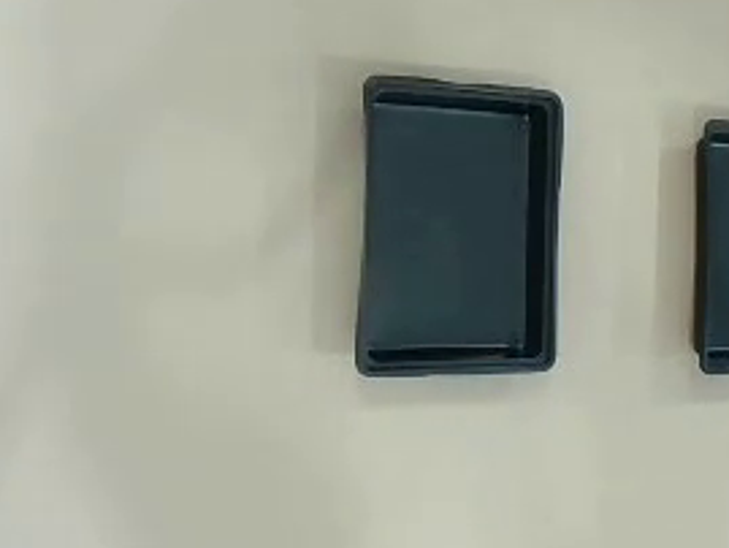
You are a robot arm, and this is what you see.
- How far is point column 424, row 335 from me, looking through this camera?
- 65.6 cm
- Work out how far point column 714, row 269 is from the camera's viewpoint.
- 71.1 cm
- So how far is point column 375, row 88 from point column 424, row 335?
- 16.7 cm
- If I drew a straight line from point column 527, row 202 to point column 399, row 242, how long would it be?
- 9.5 cm
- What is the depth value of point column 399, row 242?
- 64.9 cm
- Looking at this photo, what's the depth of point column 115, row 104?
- 60.0 cm
